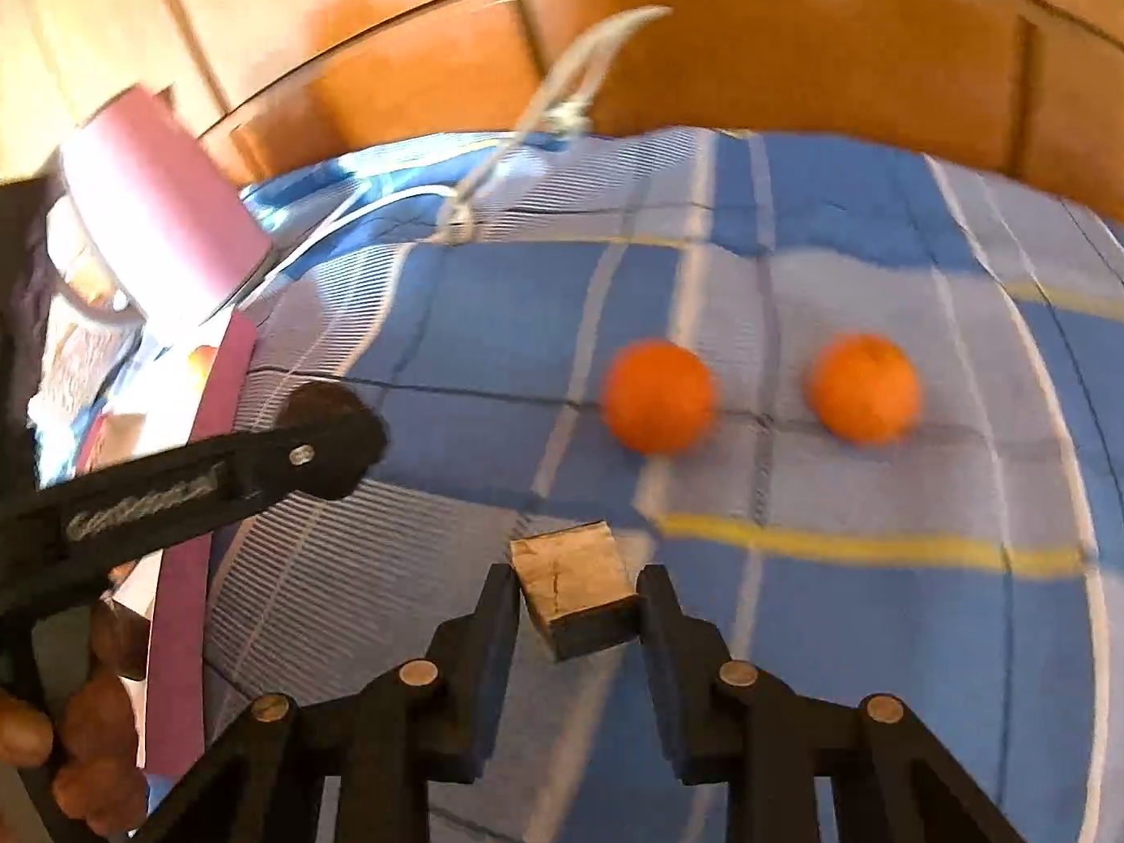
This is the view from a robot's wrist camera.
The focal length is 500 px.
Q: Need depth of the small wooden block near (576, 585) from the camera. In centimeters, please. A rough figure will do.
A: 11 centimeters
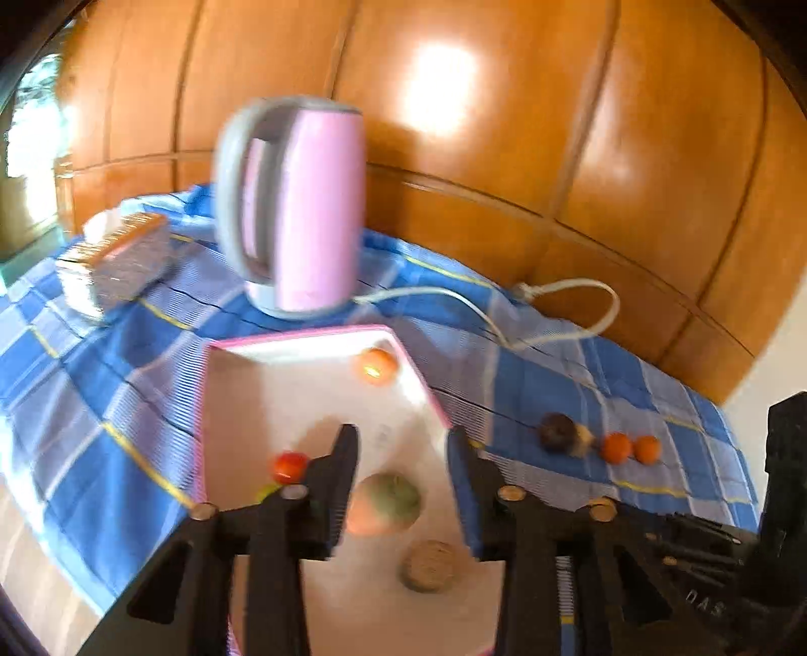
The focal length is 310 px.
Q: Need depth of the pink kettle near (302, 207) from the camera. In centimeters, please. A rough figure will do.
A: 26 centimeters
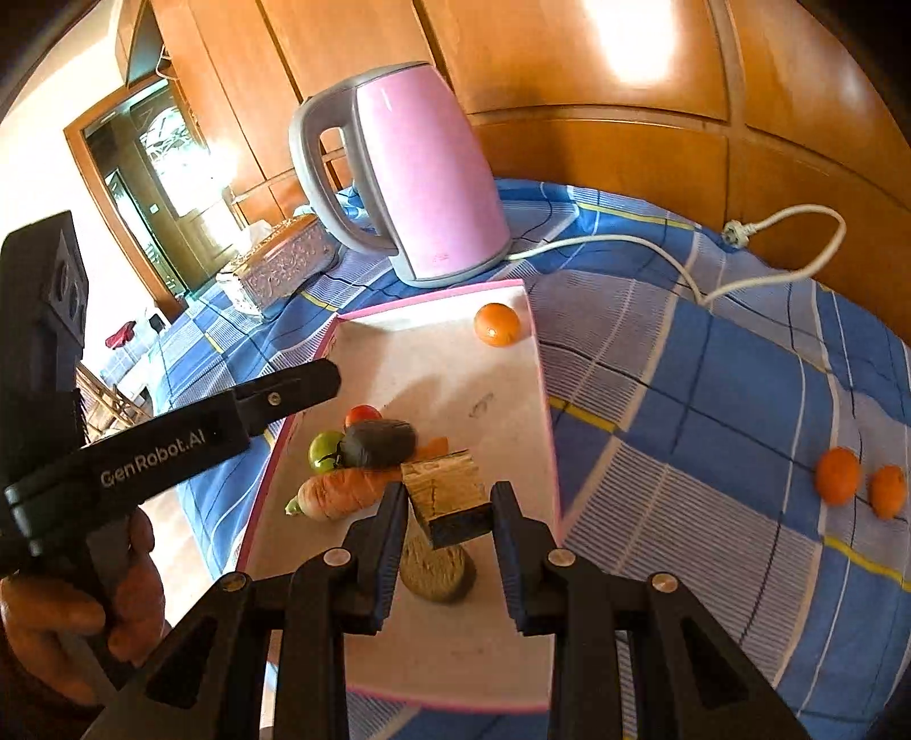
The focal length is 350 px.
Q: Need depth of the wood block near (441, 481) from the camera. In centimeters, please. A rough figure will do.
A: 12 centimeters
